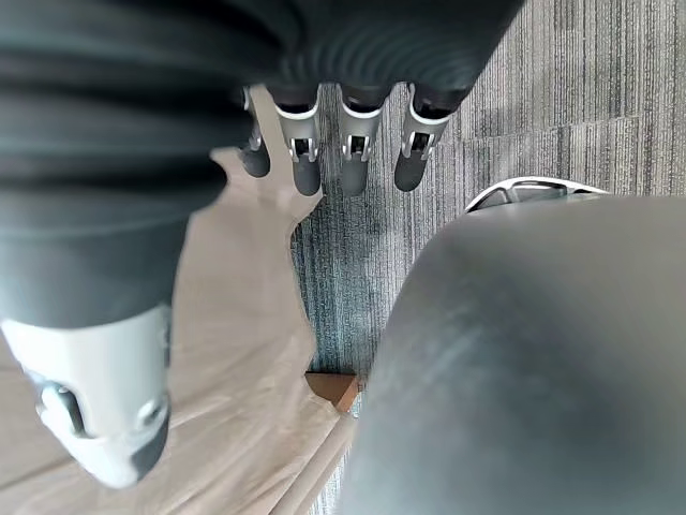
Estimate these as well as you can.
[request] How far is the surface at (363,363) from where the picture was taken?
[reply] About 69.4 centimetres from the camera.
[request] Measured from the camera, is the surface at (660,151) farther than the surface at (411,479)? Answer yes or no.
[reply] Yes
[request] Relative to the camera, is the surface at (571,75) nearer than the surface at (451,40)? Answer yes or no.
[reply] No
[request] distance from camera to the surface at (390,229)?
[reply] Depth: 62.6 centimetres.
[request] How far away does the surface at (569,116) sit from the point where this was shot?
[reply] Somewhere near 51.5 centimetres.
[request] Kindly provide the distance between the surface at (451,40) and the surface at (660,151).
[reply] About 64.7 centimetres apart.
